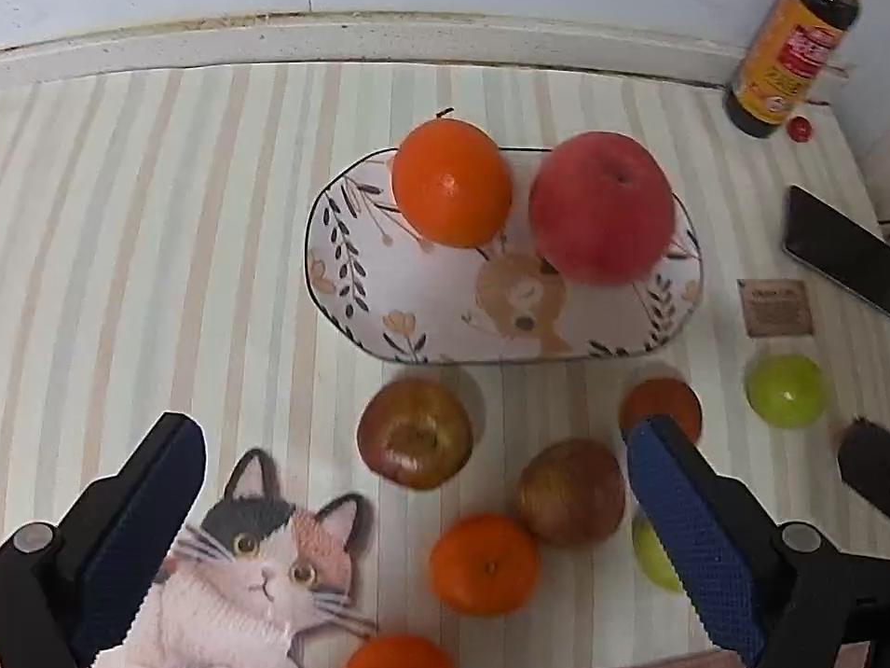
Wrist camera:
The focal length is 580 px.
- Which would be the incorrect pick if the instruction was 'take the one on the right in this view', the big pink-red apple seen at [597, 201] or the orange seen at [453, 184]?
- the orange
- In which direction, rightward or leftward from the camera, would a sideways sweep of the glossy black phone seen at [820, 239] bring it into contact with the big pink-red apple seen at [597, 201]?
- leftward
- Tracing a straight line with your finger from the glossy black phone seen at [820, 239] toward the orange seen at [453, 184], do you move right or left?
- left
